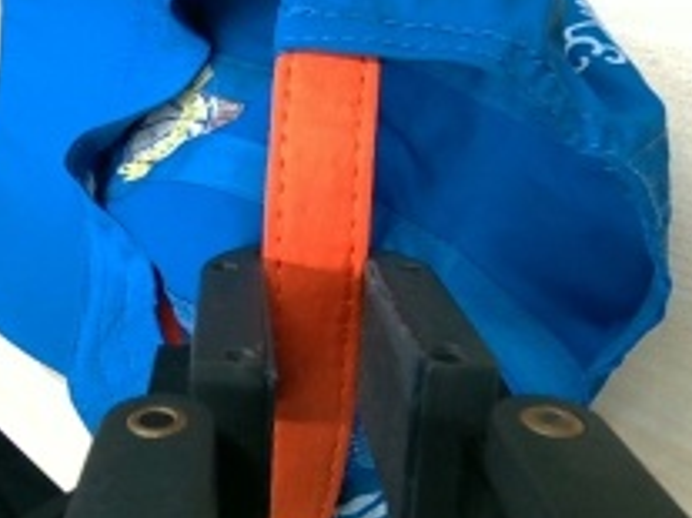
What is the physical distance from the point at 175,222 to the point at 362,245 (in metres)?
0.058

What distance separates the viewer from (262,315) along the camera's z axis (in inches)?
3.41

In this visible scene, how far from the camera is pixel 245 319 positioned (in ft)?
0.280

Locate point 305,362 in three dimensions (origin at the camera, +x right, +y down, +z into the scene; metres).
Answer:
(-0.006, 0.016, 0.110)

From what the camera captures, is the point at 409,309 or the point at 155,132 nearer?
the point at 409,309

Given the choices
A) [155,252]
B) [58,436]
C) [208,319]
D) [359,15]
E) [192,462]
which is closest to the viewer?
[192,462]

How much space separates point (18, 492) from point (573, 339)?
28.6 centimetres

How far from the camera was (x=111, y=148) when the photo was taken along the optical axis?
166 mm

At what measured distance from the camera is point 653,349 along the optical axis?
16.8 centimetres

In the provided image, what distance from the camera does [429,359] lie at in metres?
0.076

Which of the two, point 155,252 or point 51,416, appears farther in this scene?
point 51,416

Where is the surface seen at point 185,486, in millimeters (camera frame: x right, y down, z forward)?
(-14, 19, 60)

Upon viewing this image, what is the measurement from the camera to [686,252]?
0.169m

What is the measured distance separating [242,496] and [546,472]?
32 mm

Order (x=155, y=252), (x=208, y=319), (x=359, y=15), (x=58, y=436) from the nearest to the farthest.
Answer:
(x=208, y=319) → (x=359, y=15) → (x=155, y=252) → (x=58, y=436)

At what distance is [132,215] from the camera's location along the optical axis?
0.156m

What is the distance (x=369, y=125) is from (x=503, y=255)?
3.6 cm

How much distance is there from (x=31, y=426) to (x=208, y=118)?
15.3cm

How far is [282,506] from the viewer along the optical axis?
11.6 cm

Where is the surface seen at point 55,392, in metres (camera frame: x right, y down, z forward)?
(-0.102, 0.047, 0.243)

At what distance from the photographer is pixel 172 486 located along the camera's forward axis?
0.060m

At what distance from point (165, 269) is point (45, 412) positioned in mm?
129

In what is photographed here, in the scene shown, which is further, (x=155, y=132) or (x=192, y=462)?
(x=155, y=132)
